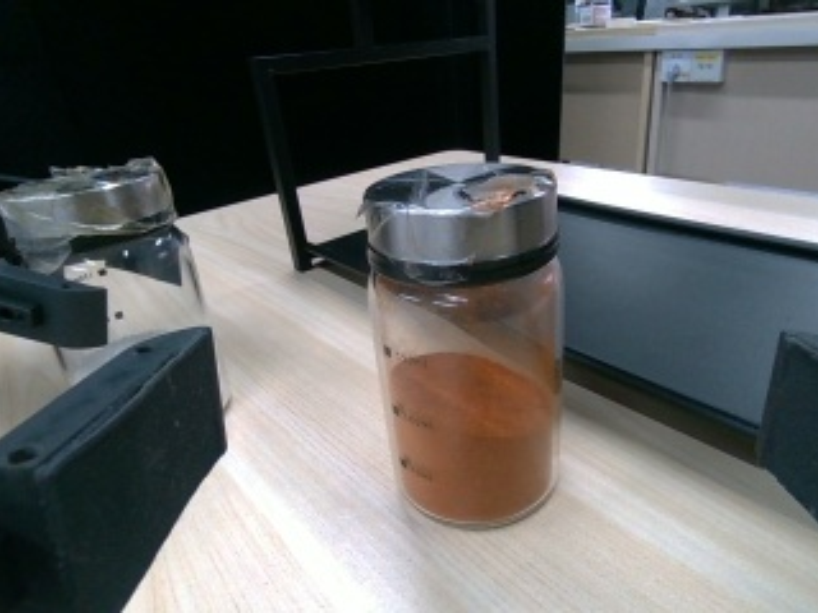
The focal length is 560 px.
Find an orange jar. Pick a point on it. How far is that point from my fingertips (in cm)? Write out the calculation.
Where the fingertips would meet: at (479, 339), depth ≈ 11.2 cm
Orange jar: at (466, 346), depth ≈ 16.2 cm
Ahead = object depth - fingertip depth = 16.2 - 11.2 = 5.0 cm
Right of the fingertips ≈ 0.0 cm
Down from the fingertips ≈ 0.5 cm
Total distance = √(ahead² + right² + down²) = √(5.0² + 0.0² + 0.5²) = 5.0 cm
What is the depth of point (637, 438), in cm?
22.4
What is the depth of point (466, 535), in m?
0.19
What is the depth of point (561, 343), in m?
0.18
